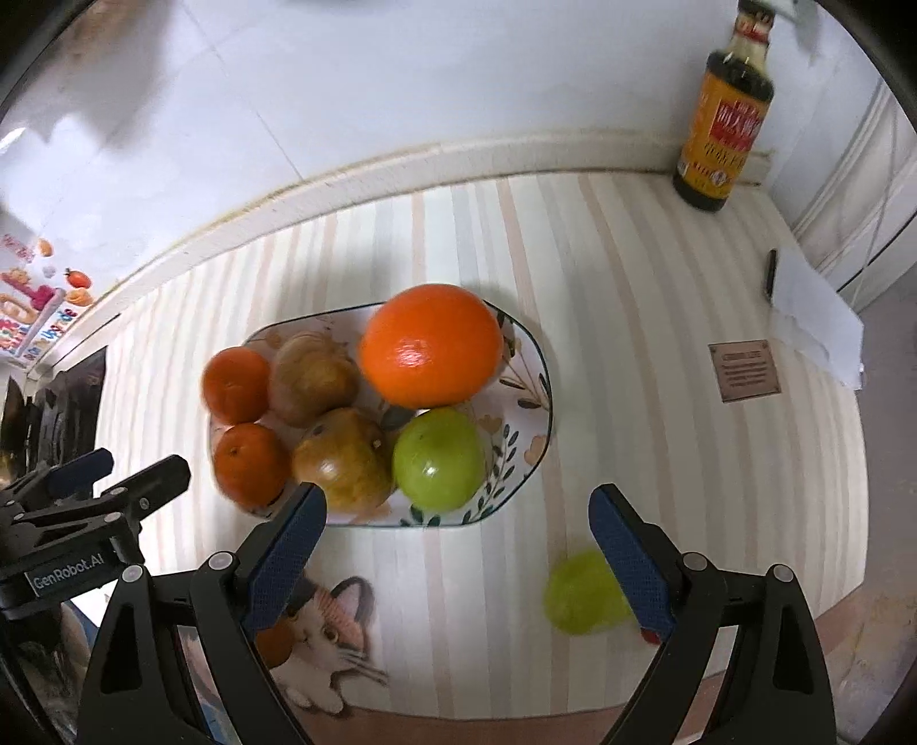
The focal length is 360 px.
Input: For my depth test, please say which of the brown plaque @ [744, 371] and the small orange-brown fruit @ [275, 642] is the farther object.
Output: brown plaque
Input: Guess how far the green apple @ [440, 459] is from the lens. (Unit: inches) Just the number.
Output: 7.2
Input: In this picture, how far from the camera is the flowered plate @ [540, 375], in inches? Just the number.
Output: 8.6
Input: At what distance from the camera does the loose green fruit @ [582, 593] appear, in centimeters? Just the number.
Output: 16.4
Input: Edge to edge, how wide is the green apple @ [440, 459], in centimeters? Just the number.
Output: 5.4
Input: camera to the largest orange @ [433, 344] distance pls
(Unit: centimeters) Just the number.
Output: 18.3
